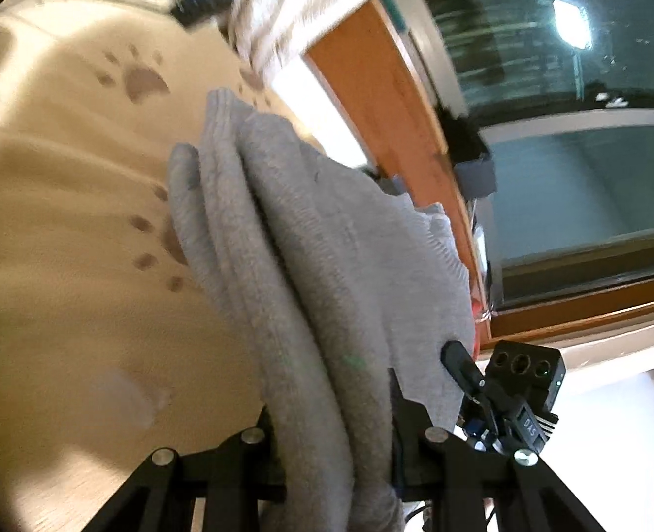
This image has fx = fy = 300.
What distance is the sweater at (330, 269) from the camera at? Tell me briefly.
The sweater at (330, 269) lies at roughly 88 millimetres from the camera.

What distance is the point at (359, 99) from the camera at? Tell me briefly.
The point at (359, 99) lies at roughly 353 millimetres from the camera.

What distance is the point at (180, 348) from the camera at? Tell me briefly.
The point at (180, 348) lies at roughly 160 millimetres from the camera.

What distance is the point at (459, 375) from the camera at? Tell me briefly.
The point at (459, 375) lies at roughly 185 millimetres from the camera.

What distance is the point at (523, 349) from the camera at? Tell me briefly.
The point at (523, 349) lies at roughly 253 millimetres from the camera.

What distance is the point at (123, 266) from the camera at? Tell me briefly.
The point at (123, 266) lies at roughly 140 millimetres from the camera.

